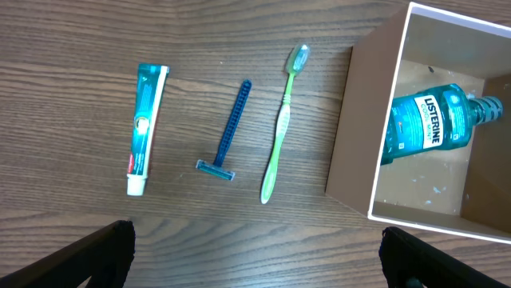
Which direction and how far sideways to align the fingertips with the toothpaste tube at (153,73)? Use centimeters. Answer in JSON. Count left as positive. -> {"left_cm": 11.3}
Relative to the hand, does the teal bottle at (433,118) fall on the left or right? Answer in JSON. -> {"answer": "right"}
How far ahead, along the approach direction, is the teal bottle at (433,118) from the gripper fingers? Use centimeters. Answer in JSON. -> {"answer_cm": 19.6}
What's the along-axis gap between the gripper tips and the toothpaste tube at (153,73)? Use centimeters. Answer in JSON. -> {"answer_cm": 22.1}
